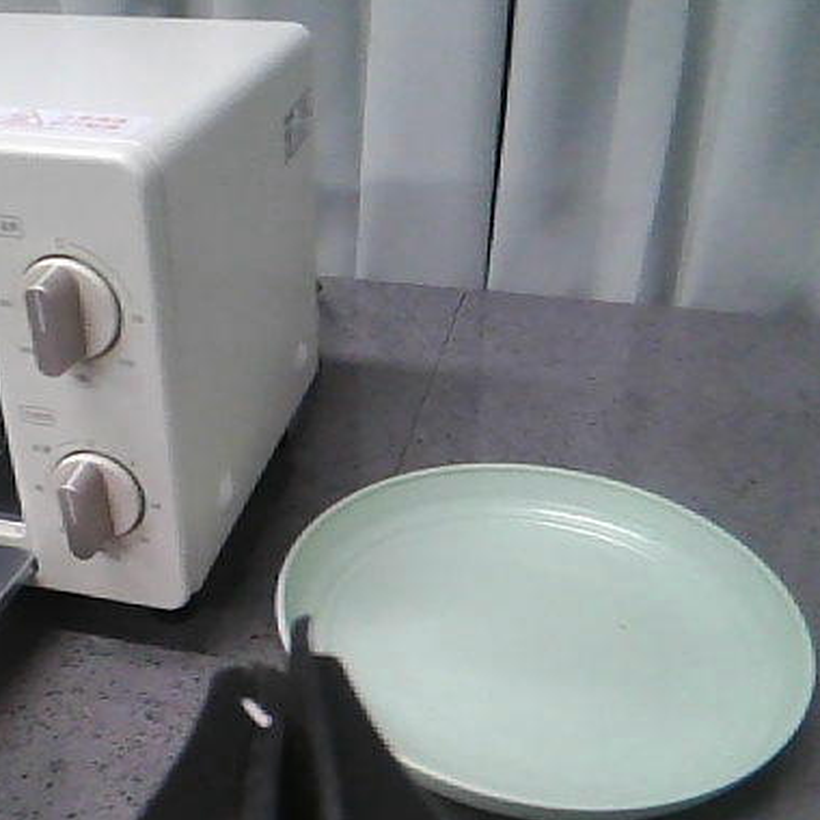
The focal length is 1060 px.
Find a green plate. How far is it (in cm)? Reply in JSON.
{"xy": [557, 641], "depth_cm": 42.3}
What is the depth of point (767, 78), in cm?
61.1
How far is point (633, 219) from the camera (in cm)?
67.5
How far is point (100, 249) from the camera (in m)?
0.335
